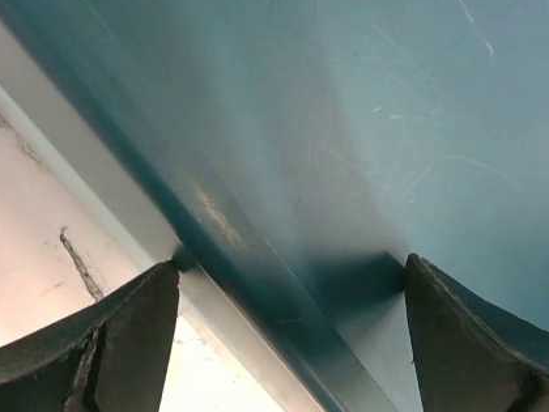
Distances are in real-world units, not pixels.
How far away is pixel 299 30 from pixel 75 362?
3.59 inches

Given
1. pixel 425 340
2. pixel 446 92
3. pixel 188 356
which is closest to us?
pixel 425 340

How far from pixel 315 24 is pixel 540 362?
0.094m

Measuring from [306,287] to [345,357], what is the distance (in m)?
0.025

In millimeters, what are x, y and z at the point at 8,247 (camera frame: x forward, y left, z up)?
(242, 124, -19)

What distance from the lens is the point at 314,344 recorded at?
0.440 feet

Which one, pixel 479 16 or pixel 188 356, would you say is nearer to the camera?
pixel 479 16

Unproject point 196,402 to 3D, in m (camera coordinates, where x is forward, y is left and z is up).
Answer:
(0.291, 0.044, -0.111)

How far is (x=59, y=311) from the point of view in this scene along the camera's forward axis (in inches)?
10.00

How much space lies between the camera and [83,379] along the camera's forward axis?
84 mm

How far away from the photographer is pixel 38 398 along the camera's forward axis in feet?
0.230

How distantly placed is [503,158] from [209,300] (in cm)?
10.6

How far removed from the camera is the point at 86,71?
0.104 metres

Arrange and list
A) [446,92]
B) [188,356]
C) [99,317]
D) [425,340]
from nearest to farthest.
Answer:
[99,317]
[425,340]
[446,92]
[188,356]

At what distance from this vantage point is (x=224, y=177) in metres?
0.120

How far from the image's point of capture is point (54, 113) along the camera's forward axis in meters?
0.123

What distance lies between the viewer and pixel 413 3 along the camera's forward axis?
14.5 cm

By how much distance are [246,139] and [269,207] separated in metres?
0.017

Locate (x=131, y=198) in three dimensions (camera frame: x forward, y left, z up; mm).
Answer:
(126, 35, 2)

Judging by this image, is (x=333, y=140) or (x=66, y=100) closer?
(x=66, y=100)

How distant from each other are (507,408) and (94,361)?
68mm

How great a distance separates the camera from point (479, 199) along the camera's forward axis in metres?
0.163

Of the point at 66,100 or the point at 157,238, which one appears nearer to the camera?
the point at 66,100
